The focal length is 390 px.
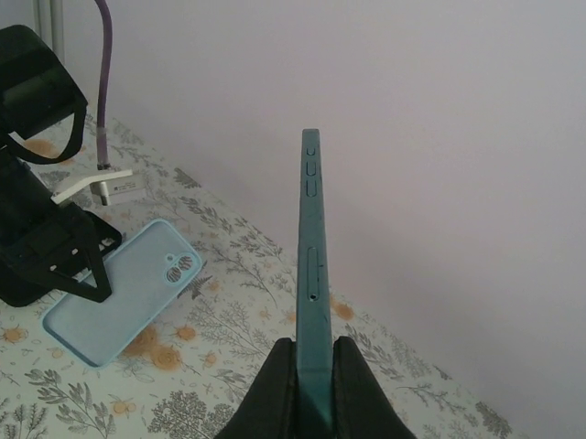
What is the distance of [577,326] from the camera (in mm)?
440

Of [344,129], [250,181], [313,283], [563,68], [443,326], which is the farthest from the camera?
[250,181]

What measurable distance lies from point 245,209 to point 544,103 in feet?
1.46

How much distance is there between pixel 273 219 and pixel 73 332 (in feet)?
1.06

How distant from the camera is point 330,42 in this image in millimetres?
458

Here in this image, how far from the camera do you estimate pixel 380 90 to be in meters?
0.45

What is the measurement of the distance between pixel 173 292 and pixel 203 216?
0.22 meters

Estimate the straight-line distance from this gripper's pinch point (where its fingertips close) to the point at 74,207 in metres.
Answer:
0.30

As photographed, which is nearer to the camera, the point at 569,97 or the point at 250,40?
the point at 569,97

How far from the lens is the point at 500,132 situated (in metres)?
0.40

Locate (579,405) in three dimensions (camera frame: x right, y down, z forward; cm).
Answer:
(36.8, 24.0, 48.1)

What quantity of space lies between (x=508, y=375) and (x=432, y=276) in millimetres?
174

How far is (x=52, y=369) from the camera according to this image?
410mm

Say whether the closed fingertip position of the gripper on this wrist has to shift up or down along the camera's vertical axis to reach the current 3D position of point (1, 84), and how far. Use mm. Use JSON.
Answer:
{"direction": "up", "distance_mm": 131}

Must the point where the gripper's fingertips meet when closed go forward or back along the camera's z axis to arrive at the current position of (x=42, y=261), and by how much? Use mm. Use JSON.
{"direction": "forward", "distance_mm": 234}

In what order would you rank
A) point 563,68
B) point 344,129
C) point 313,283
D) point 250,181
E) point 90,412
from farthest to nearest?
point 250,181 > point 344,129 > point 90,412 > point 563,68 > point 313,283

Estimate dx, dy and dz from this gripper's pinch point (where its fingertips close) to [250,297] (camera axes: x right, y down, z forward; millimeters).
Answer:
(-66, 75, 461)

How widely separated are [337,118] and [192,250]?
23.9 centimetres

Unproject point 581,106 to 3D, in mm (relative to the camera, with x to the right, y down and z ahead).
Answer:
(270, -106, 351)

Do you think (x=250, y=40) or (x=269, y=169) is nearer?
(x=250, y=40)

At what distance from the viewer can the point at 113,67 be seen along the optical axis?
68.2cm

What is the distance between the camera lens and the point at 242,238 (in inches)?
24.95

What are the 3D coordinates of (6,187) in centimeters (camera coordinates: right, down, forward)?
(-22.1, -2.5, 31.3)

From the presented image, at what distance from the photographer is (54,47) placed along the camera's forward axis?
0.72m

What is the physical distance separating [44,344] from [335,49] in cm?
45.7

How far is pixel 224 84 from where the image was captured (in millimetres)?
570

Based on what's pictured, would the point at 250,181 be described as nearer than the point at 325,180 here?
No
